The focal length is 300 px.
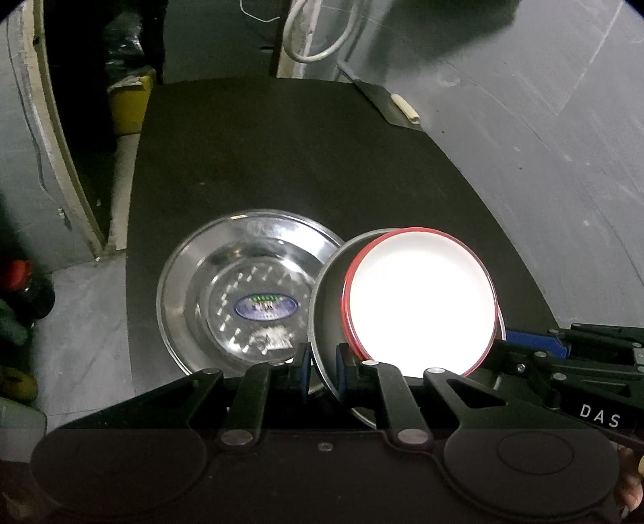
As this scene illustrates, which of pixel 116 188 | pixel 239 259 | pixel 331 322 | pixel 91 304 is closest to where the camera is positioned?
pixel 331 322

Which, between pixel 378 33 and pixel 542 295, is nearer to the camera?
pixel 542 295

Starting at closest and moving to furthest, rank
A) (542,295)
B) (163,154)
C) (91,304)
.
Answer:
(163,154) < (542,295) < (91,304)

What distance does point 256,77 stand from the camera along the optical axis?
0.469 meters

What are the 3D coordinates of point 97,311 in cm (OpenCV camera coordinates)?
(-83.2, 13.5, 85.3)

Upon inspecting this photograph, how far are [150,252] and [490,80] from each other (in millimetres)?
506

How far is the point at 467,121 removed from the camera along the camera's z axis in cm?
40.5

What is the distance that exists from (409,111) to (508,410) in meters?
0.563

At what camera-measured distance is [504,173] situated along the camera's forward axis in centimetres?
37.1

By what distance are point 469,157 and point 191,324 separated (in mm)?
463

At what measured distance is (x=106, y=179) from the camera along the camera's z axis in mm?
1138

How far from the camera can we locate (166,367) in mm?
194

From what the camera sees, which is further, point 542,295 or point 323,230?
point 542,295

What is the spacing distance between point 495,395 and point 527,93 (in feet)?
1.409

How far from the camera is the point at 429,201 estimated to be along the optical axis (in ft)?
1.225

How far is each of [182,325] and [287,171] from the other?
22.1 centimetres

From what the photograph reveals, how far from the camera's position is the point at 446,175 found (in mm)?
425

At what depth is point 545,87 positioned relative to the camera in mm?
258

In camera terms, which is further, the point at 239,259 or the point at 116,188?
the point at 116,188

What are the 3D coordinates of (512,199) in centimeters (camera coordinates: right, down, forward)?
(27.6, -11.0, 36.9)

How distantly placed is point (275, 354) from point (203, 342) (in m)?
0.054

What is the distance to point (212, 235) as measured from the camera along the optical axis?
0.230 m

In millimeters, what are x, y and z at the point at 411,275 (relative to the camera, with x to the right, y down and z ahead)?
(47, 1, 159)
